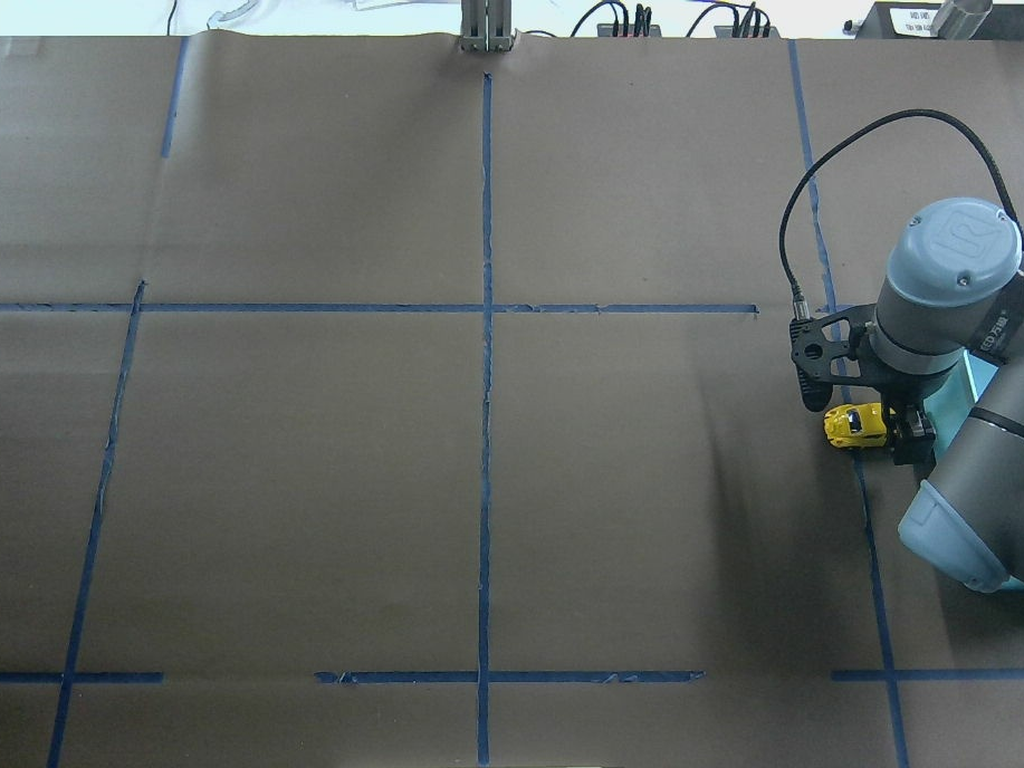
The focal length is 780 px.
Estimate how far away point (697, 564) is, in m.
0.79
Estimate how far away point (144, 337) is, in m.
0.88
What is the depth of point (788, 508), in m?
0.82
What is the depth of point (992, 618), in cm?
78.7
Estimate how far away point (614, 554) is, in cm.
80.1
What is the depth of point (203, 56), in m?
1.02
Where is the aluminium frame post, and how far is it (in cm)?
(486, 25), 99.3 cm
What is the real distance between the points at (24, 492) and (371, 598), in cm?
38.6
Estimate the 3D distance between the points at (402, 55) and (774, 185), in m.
0.51
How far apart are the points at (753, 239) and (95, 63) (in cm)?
87.3
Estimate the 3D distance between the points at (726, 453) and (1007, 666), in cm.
33.5
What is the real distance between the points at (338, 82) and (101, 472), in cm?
56.8
